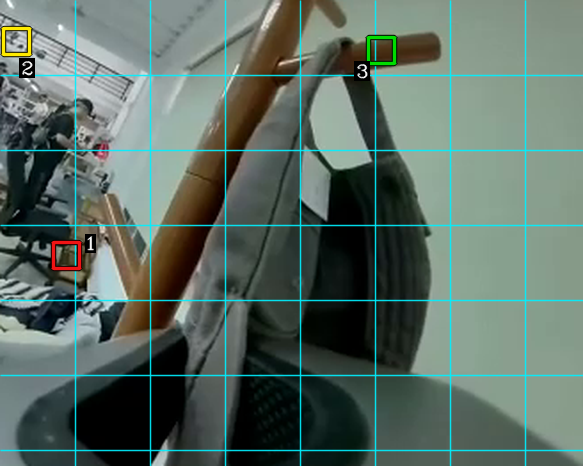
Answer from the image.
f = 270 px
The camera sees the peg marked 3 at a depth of 0.14 metres.
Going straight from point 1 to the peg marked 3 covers 3.32 metres.
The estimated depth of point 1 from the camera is 2.29 metres.
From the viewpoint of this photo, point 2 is 2.27 metres away.
